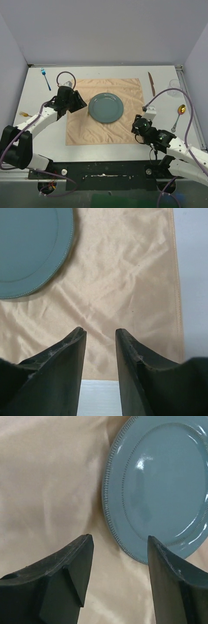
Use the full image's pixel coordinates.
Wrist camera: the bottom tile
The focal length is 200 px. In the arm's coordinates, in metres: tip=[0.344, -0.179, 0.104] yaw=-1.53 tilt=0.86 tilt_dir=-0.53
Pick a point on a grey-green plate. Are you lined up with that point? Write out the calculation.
Grey-green plate: at (169, 478)
Where the gripper would land, going straight down: (78, 516)
Error right in the image ≈ 0.128 m
Error up in the image ≈ 0.042 m
Image right, in the arm's axes = (cos(yaw), sin(yaw)) = (cos(-1.53), sin(-1.53)) = (0.041, -0.999)
Image up, in the arm's axes = (-sin(yaw), cos(yaw)) = (0.999, 0.041)
Move = error right × image right + error up × image up = 0.128 × (0.041, -0.999) + 0.042 × (0.999, 0.041) = (0.047, -0.126) m
Target = tip + move = (0.344, -0.179) + (0.047, -0.126) = (0.391, -0.305) m
Length of the move = √(0.047² + (-0.126)²) = 0.134 m
Lined up (within 0.02 m)? 0.134 ≥ 0.02, so no
